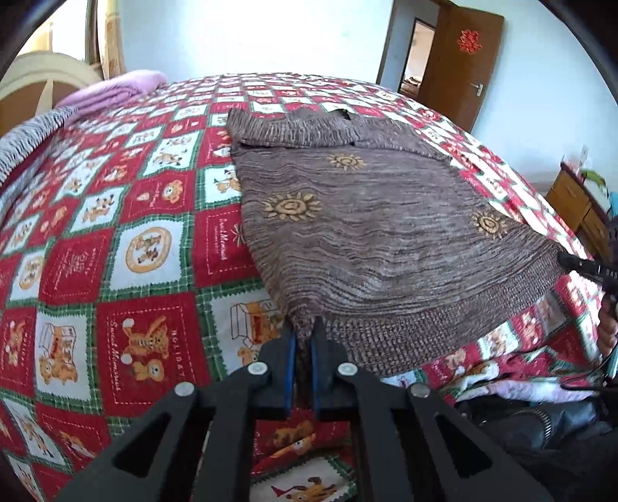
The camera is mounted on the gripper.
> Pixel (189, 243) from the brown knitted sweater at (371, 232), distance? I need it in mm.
That's roughly 172 millimeters.
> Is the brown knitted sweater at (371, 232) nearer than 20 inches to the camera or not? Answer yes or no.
yes
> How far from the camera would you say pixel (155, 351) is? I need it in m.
About 0.141 meters.
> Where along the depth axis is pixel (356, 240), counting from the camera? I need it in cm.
21.4 centimeters.
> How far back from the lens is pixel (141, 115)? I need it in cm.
Roughly 45.5 centimeters.
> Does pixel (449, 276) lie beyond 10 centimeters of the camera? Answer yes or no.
yes
